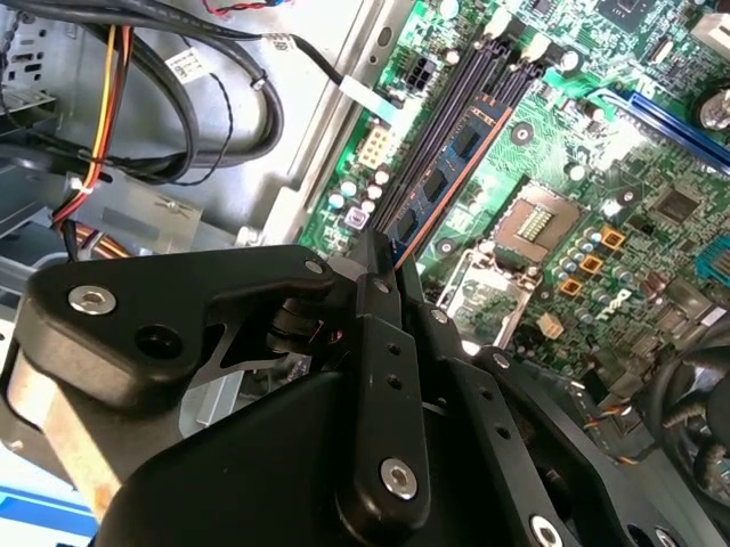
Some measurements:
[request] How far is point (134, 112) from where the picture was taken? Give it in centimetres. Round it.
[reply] 24 centimetres
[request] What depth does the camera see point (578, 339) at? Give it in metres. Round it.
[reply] 0.31 metres
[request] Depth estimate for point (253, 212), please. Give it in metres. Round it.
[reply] 0.27 metres
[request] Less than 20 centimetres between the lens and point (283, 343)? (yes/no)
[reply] yes
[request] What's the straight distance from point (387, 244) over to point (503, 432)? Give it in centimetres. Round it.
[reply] 8 centimetres
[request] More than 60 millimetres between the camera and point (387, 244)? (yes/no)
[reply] yes
